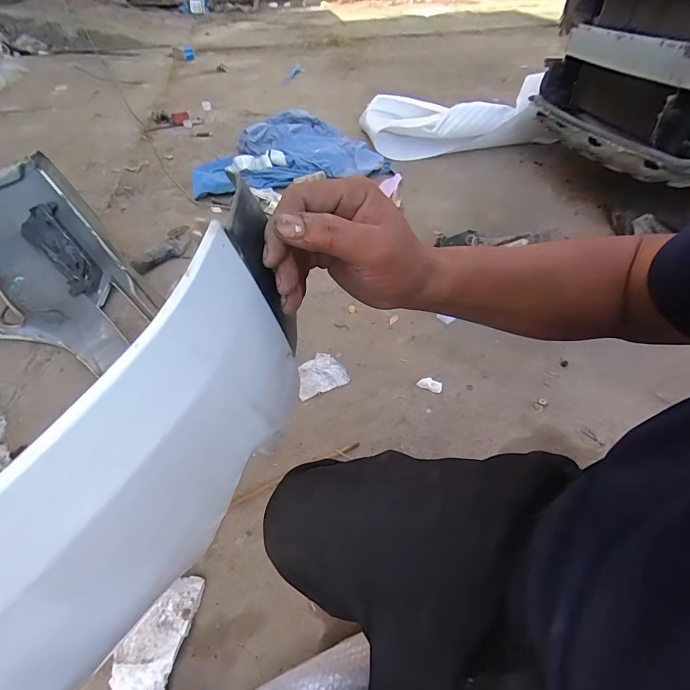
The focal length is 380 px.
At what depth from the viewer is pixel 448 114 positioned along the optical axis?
2082 millimetres

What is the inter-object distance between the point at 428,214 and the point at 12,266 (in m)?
1.599

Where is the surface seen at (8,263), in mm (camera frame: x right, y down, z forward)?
(-1244, -299, 1386)

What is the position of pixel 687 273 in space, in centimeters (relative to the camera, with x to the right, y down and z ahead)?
(28.3, -5.9, 32.4)

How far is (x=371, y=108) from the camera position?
2168mm

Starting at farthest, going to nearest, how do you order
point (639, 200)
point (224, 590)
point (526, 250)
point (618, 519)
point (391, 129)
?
point (391, 129)
point (639, 200)
point (224, 590)
point (526, 250)
point (618, 519)

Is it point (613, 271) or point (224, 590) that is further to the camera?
point (224, 590)

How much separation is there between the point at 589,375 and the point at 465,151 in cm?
156.0

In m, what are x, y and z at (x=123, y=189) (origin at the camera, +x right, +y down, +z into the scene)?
(-1.204, -0.843, 2.057)

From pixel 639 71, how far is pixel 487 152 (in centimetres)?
88.0

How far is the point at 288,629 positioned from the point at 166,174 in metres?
2.296

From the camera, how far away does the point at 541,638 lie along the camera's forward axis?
32.0cm

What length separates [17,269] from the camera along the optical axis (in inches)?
54.47

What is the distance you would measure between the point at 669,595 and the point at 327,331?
0.987 m

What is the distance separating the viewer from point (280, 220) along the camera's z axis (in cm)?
23.7

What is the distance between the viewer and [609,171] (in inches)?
59.60

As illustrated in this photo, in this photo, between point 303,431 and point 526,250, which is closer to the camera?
point 526,250

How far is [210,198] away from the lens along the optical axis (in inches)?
72.93

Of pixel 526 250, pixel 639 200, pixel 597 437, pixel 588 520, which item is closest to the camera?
pixel 588 520

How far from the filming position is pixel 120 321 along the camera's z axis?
4.329ft

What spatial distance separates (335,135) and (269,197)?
24.10 inches

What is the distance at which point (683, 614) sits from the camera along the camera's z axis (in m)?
0.202

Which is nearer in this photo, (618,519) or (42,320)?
(618,519)
